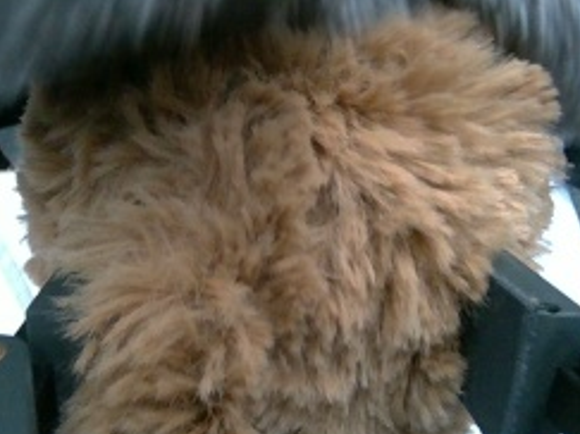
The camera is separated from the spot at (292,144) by 7 cm.
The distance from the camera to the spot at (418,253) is 8 cm.
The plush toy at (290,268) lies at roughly 7 cm from the camera.
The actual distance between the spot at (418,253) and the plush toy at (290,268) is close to 2 cm.
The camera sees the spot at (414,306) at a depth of 8 cm.
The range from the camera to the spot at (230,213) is 7 cm.
